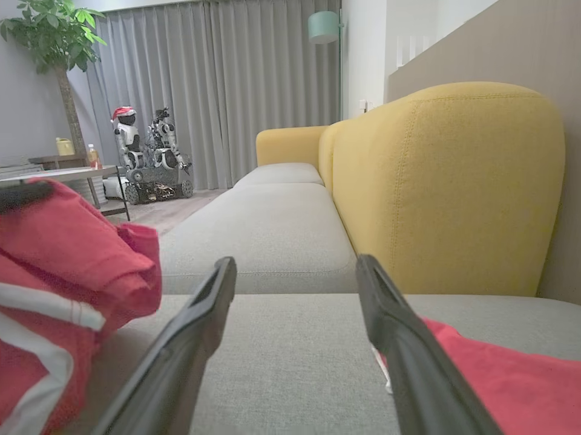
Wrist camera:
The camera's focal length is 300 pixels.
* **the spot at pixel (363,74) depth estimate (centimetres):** 229
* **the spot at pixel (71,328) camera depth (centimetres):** 20
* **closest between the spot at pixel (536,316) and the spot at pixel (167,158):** spot at pixel (536,316)
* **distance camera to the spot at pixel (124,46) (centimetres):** 356
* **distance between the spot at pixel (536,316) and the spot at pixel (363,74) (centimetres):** 227
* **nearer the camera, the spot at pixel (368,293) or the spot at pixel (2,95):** spot at pixel (368,293)
